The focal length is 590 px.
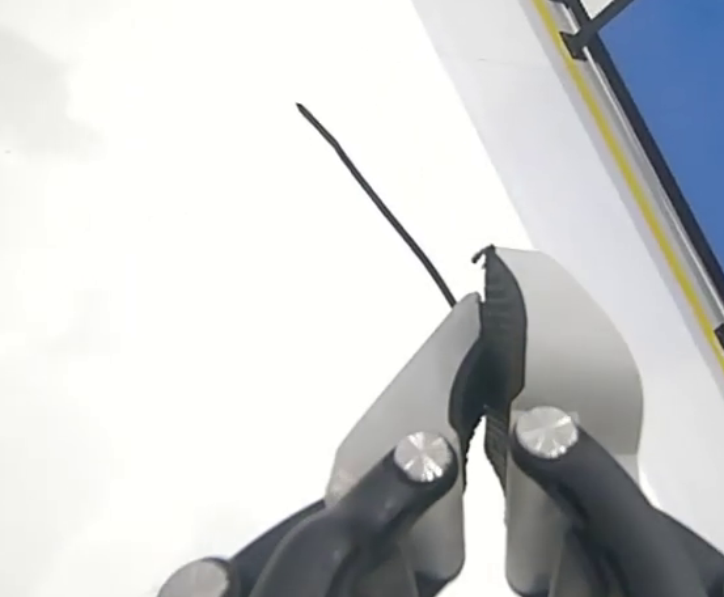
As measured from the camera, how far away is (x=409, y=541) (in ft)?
0.26

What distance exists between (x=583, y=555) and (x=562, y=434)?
0.02 metres

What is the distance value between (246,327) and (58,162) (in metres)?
0.12

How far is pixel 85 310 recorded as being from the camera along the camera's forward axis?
0.33m

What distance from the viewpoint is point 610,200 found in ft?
5.82

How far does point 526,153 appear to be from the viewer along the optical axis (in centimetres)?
163.9

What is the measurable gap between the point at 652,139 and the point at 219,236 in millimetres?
1938

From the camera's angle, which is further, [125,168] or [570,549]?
[125,168]

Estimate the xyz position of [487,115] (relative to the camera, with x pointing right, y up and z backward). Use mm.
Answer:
(367, 519, -1616)

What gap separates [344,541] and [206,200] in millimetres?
329

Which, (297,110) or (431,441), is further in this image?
(297,110)

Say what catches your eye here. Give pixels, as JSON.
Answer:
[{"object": "thin black plastic zip tie", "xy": [380, 204]}]

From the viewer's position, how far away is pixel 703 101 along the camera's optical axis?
1.69 metres

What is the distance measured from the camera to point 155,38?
40.1 centimetres

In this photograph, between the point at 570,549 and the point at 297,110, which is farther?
the point at 297,110

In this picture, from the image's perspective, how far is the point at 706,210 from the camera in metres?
1.75

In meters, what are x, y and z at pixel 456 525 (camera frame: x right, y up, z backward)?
(0.015, -0.034, -0.087)

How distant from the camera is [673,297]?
1739 mm
